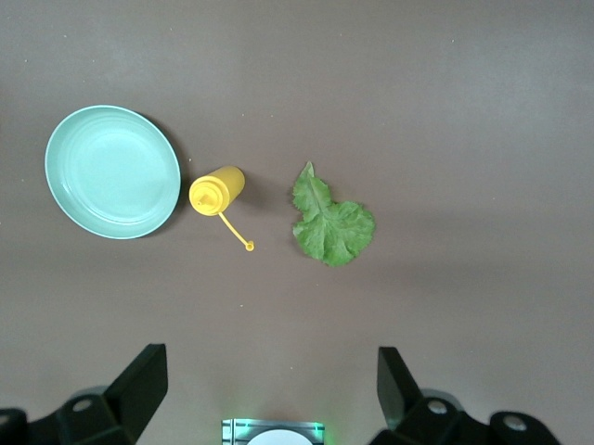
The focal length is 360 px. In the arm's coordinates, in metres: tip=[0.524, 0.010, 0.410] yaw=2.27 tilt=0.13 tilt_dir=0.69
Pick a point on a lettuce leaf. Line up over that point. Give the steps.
Lettuce leaf: pixel (330, 223)
Where the gripper would land: (289, 198)
Offset right in the picture ~ 0.064 m
Offset up in the picture ~ -0.039 m
Picture right, in the arm's axes = (cos(yaw), sin(yaw)) = (cos(2.27), sin(2.27)) = (-0.644, 0.765)
Picture up, in the arm's axes = (-sin(yaw), cos(yaw)) = (-0.765, -0.644)
Move = offset right * picture right + offset up * picture up = 0.064 * (-0.644, 0.765) + (-0.039) * (-0.765, -0.644) = (-0.011, 0.074) m
New position = tip + move = (0.524, 0.010) + (-0.011, 0.074) = (0.513, 0.084) m
Distance to move = sqrt((-0.011)**2 + 0.074**2) = 0.075 m
Lined up to begin with (within 0.02 m)? 0.075 >= 0.02, so no
